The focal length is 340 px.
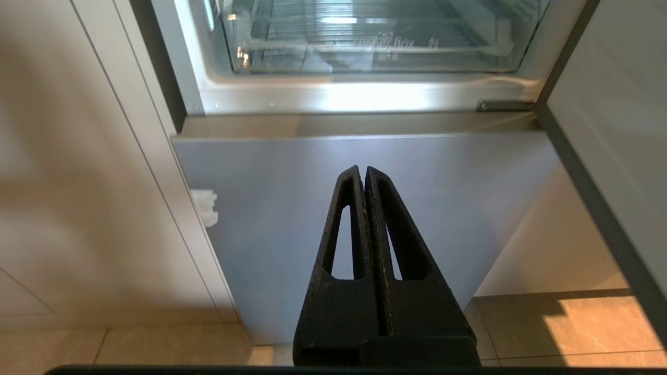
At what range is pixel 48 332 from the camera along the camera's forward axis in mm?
1043

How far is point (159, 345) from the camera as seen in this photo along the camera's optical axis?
1026mm

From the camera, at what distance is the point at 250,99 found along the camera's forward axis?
518mm

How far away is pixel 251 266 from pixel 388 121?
41.4 centimetres

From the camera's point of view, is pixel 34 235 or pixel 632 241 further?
pixel 34 235

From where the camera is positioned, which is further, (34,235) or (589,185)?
(34,235)

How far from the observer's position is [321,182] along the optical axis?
0.56 metres

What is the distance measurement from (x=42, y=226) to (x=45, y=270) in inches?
7.26

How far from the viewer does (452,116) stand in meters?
0.54

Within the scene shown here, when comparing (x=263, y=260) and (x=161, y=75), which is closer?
(x=161, y=75)

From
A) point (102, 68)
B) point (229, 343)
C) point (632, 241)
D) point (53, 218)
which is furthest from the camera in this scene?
point (229, 343)

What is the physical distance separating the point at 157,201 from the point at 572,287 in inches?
46.83

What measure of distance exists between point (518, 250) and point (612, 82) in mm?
607

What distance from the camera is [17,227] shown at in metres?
0.70

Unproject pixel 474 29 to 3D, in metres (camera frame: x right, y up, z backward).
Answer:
(0.212, 0.232, -0.508)

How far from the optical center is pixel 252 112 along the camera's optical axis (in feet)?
1.73

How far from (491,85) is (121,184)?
0.67 metres

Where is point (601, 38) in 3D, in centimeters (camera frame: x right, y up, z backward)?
(30.5, 16.6, -38.5)

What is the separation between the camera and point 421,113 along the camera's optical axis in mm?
550

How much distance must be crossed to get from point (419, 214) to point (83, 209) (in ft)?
2.16

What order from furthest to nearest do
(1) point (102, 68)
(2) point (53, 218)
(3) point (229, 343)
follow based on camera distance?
(3) point (229, 343), (2) point (53, 218), (1) point (102, 68)

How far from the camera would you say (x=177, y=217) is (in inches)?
27.95

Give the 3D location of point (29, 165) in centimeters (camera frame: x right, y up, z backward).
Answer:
(-52.5, 3.2, -58.8)
